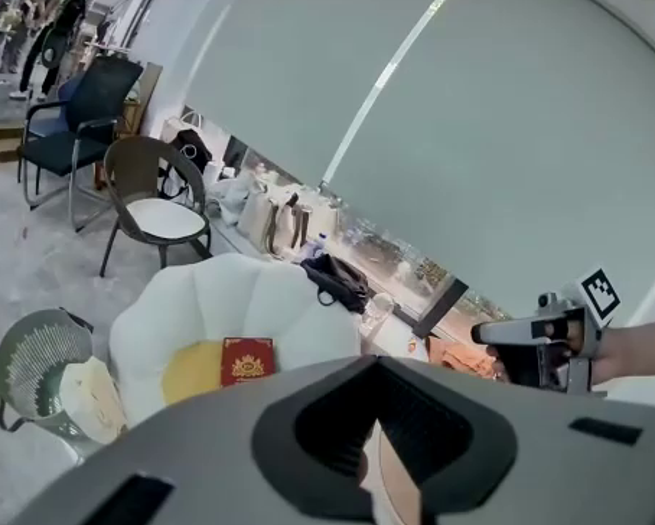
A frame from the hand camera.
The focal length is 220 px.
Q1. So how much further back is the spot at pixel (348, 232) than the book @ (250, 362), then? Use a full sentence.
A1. Measured from the camera, the spot at pixel (348, 232) sits behind the book @ (250, 362) by 81.8cm.

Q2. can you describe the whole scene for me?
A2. it's a wide, tilted shot of a room with a grey floor, a few chairs at the left and a puffy white cushioned seat in the middle with a red, gold-patterned item on it. bags and other clutter sit along the ledge below large grey-green blinds. a grey device with a dark opening fills the bottom, and someone's hand holds another device with a square marker at the right.

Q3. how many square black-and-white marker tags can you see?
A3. just one

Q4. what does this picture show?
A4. a tilted indoor view of a room with chairs, a cluttered windowsill under big pale blinds, and a hand holding a gripper-like device on the right.

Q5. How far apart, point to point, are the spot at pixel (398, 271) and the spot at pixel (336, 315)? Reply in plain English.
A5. Straight-line distance, the spot at pixel (398, 271) to the spot at pixel (336, 315): 83.7cm.

